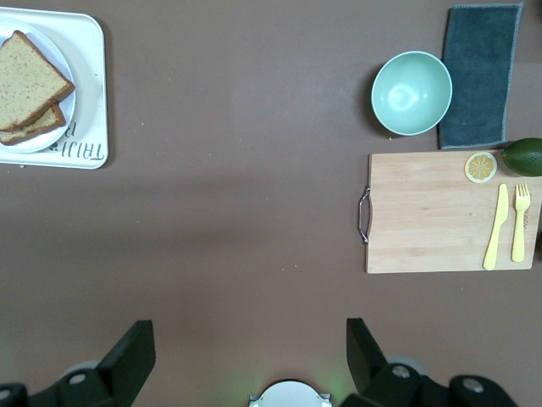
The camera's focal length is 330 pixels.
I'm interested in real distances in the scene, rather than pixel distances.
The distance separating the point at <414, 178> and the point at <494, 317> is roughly 355 mm.
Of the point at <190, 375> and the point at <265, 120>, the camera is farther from the point at <190, 375>.
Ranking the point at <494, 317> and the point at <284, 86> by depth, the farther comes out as the point at <494, 317>.
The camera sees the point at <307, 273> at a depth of 661 mm.
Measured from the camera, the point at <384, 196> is 619 mm away.
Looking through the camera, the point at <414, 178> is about 611 mm away.
